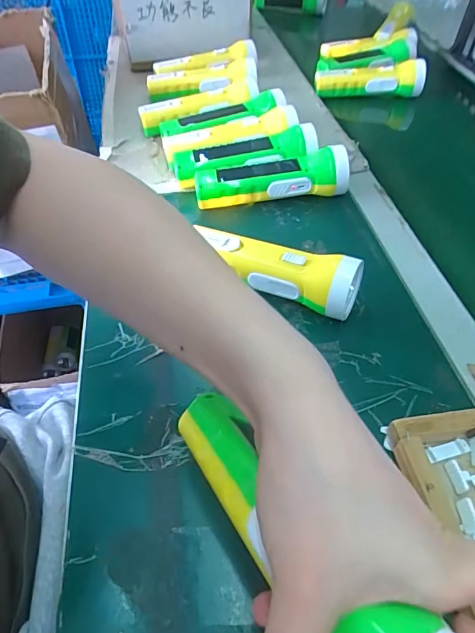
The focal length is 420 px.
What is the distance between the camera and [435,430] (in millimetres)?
280

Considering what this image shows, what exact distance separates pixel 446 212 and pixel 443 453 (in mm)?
575

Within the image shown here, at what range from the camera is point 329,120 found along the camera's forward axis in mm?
633

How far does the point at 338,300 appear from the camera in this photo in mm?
346

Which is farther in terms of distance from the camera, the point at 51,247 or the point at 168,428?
the point at 168,428

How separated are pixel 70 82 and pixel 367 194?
0.701 meters

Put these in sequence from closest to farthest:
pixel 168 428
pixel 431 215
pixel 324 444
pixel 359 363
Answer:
pixel 324 444 → pixel 168 428 → pixel 359 363 → pixel 431 215

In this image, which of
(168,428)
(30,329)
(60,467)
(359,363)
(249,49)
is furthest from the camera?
(30,329)

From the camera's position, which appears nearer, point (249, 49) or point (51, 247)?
point (51, 247)

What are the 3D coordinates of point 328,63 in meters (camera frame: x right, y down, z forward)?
(0.154, -0.426, 0.711)

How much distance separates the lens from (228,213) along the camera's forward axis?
0.477 m

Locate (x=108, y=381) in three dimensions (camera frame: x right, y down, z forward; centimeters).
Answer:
(-10.1, 5.1, 33.0)

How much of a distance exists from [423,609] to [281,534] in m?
0.056

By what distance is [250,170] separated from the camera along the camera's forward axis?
47.1cm

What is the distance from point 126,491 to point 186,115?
0.466 metres

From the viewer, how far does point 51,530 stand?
0.335 metres

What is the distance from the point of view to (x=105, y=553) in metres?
0.254

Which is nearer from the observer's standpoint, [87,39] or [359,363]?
[359,363]

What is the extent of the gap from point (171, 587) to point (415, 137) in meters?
0.750

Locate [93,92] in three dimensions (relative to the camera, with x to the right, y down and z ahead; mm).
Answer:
(-486, -755, 1420)

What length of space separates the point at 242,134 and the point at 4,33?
1.650ft

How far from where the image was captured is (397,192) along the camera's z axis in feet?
2.353

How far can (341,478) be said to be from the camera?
15.4 centimetres
